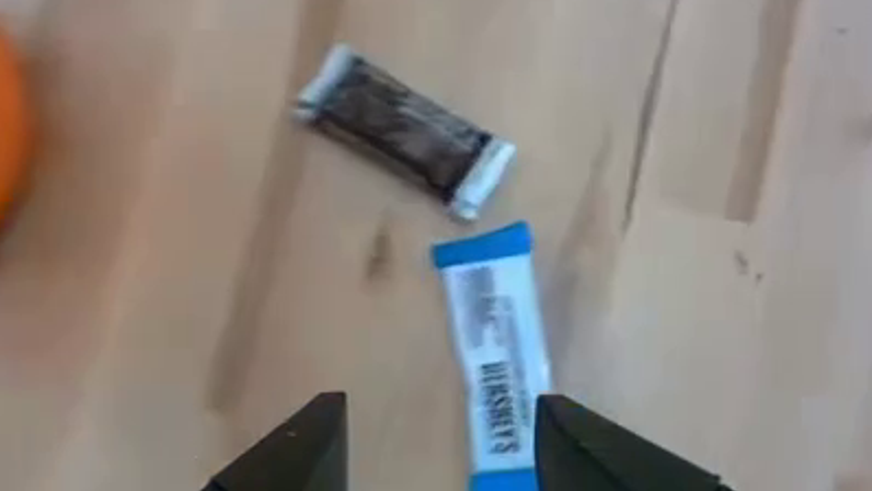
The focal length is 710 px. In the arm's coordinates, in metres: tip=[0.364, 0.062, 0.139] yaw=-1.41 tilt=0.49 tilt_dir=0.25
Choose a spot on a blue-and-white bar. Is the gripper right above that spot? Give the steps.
Blue-and-white bar: at (494, 362)
Where the gripper would land: (429, 412)
Gap right in the image: about 0.022 m
Gap up in the image: about 0.017 m
Image right, in the arm's axes = (cos(yaw), sin(yaw)) = (cos(-1.41), sin(-1.41)) = (0.160, -0.987)
Image up, in the arm's axes = (-sin(yaw), cos(yaw)) = (0.987, 0.160)
Move = gap right * image right + gap up * image up = 0.022 * (0.160, -0.987) + 0.017 * (0.987, 0.160) = (0.020, -0.019) m
Goal = tip + move = (0.364, 0.062) + (0.020, -0.019) = (0.384, 0.043) m
Length of the move = sqrt(0.020^2 + (-0.019)^2) = 0.028 m
Lined up (within 0.02 m)? 0.028 >= 0.02, so no
